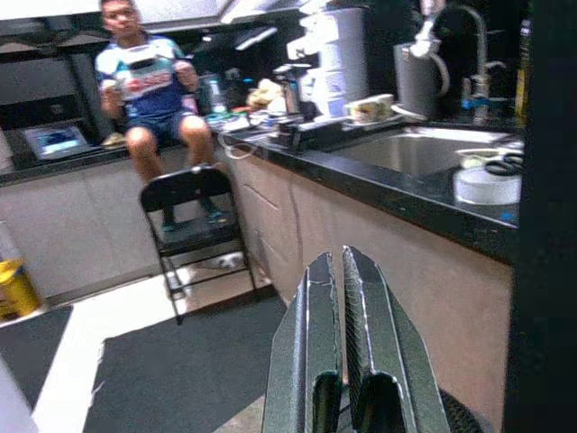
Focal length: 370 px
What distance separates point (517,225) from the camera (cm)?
34.0 centimetres, roughly.

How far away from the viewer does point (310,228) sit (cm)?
Somewhere near 100.2 centimetres.

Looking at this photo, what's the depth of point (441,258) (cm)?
Looks like 53.0 centimetres.

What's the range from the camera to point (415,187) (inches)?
Roughly 22.5 inches from the viewpoint.

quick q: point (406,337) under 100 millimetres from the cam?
yes

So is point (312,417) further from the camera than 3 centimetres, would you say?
yes

